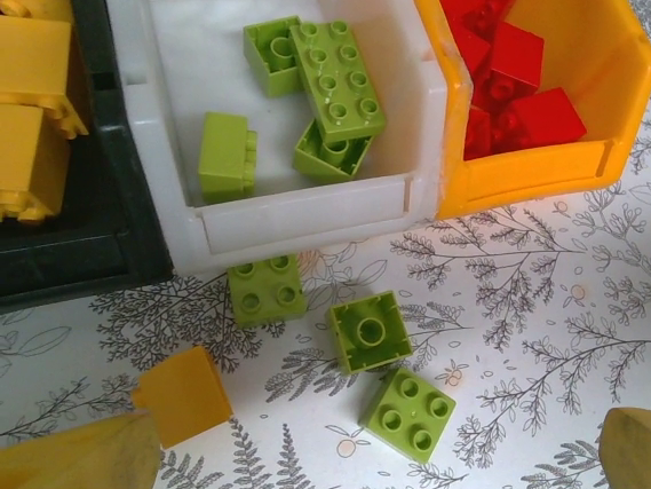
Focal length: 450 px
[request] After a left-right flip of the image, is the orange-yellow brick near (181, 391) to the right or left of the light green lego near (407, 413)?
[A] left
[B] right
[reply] B
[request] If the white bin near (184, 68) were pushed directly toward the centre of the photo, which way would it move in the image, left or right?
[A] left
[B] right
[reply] B
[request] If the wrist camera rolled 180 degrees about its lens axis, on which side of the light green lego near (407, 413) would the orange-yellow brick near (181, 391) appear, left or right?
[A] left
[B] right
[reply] B
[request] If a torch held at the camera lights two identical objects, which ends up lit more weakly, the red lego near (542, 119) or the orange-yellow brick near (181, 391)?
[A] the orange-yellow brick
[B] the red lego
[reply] B
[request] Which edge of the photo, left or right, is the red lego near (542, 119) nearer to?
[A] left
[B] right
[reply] B
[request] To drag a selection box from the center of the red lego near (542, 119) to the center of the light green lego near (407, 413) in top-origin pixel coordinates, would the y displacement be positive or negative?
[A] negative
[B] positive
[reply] B
